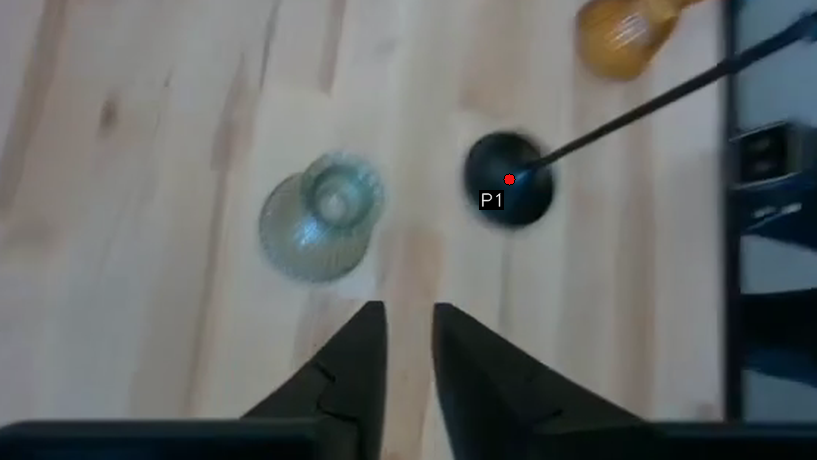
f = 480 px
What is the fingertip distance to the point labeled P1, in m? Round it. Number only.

0.23

